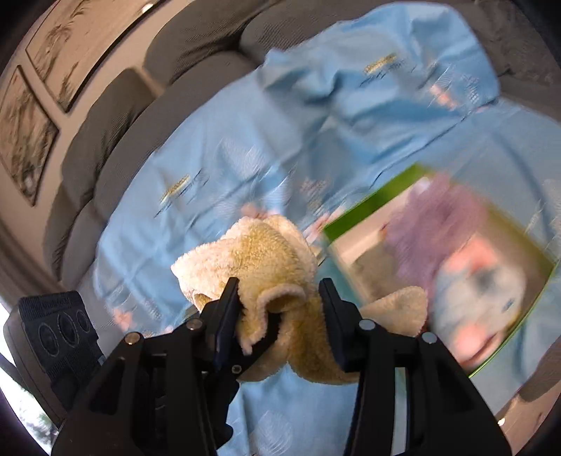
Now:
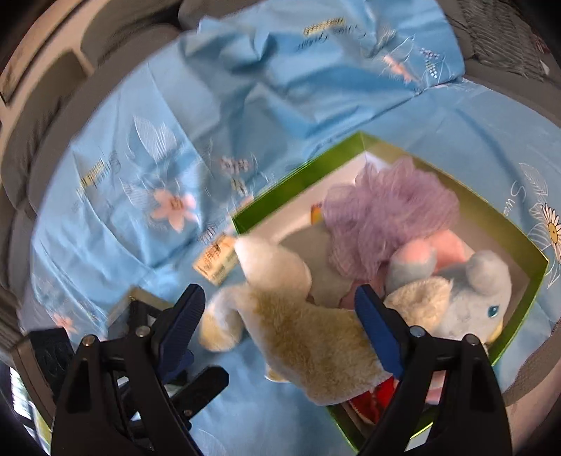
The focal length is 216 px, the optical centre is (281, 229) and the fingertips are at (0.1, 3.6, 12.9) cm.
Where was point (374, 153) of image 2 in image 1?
[428, 181]
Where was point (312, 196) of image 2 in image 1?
[379, 217]
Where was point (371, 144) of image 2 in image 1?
[425, 172]
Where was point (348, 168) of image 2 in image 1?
[407, 194]
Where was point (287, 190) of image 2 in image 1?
[360, 213]
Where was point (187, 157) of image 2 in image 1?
[273, 177]
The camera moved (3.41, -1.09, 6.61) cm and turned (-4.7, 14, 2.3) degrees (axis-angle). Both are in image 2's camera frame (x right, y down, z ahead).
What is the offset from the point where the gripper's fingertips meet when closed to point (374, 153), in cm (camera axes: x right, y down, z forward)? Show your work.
In image 1: (428, 181)
Lens distortion: too large to triangulate
Depth ≈ 24.5 cm
Right of the camera ≈ 11.9 cm
Down from the camera ≈ -9.7 cm
From the fingertips = (right, down, depth) - fingertips = (11.9, -9.7, 24.5) - (0.1, 3.6, 12.9) = (11.8, -13.3, 11.6) cm
Between the fingers? no
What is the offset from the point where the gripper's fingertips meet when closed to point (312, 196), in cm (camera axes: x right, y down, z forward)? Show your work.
In image 1: (379, 217)
Lens distortion: small
Without the rotation = (379, 217) rotated by (4.7, -14, -2.3) degrees = (320, 198)
Disparity in x = 320 - 312 = 8 px, too small to triangulate
Depth ≈ 27.4 cm
Right of the camera = (x - centre x) · depth / focal length = (312 - 281) · 27.4 / 216 = 3.9 cm
Down from the camera = (y - centre y) · depth / focal length = (196 - 229) · 27.4 / 216 = -4.2 cm
From the fingertips = (right, down, depth) - fingertips = (3.9, -4.2, 27.4) - (0.1, 3.6, 12.9) = (3.8, -7.8, 14.5) cm
Between the fingers? no
